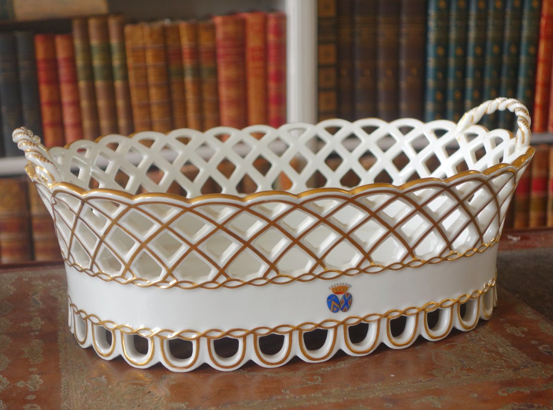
> How far off is the twisted rope handle near (x=500, y=107) from whoever took this picture?
57.7 centimetres
